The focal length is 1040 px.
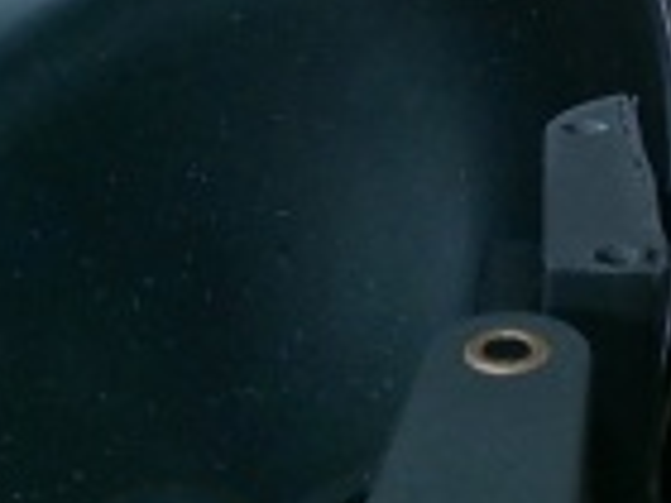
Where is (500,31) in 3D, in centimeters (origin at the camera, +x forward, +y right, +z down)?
(16.4, 2.6, -3.5)

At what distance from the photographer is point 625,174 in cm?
9.0

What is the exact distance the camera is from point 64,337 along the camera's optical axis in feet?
0.674

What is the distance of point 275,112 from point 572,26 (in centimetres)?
6.6

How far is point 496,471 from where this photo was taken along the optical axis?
6.2cm

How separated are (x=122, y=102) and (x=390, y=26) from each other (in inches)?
2.47

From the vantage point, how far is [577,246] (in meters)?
0.081

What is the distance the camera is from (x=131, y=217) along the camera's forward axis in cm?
20.8

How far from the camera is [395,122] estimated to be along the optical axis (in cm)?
17.8

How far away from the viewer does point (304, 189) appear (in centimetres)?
18.7

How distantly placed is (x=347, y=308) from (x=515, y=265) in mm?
83

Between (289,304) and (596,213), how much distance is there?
101 millimetres

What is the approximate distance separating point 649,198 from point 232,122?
0.413ft

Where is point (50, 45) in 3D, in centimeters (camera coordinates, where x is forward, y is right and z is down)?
(23.3, -5.8, -4.4)

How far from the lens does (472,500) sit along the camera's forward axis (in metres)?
0.060

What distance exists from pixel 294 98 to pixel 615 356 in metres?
0.125

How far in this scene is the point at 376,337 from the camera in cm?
16.8

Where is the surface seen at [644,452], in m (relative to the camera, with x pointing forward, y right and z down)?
(0.080, 0.024, 0.016)
